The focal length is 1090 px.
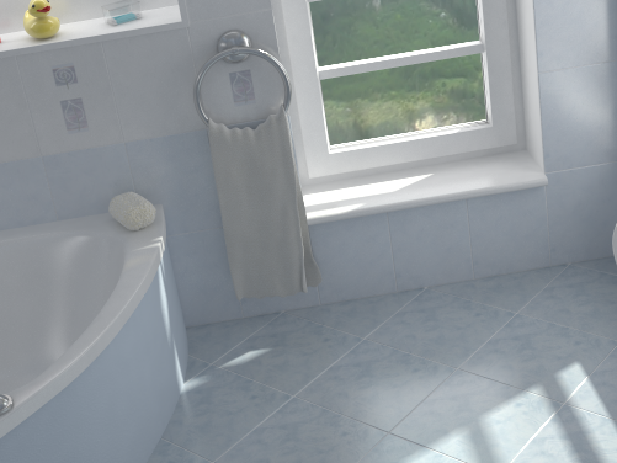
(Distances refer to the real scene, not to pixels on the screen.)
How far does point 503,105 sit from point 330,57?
23.1 inches

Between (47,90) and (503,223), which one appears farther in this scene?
(503,223)

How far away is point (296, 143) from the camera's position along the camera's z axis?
354 centimetres

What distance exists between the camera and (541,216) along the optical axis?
350 cm

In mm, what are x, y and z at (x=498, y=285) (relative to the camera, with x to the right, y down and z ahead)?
(606, 169, 3530)

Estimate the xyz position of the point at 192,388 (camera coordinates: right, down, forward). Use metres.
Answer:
(-0.34, 0.46, 3.25)

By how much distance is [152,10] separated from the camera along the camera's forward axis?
3.28 m

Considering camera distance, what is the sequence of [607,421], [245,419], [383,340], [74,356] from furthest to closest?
[383,340] → [245,419] → [607,421] → [74,356]

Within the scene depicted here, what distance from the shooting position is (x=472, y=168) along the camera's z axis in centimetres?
355

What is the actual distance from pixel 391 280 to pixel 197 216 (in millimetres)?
663

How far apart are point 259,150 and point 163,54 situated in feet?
1.31

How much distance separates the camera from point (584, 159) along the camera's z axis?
3427 mm

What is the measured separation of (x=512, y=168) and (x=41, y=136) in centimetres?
148

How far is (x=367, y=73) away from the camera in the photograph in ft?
11.3

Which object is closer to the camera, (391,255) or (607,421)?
(607,421)

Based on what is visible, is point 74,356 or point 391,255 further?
point 391,255

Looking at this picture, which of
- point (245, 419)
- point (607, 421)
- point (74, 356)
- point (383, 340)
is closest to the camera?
point (74, 356)

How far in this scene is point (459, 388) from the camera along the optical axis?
121 inches

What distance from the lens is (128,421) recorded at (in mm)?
2874

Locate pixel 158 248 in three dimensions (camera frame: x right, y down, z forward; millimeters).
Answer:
(-426, 46, 3099)

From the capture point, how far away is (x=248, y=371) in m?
3.29

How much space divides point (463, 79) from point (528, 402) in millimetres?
1078

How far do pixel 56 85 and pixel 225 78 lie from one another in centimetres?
50
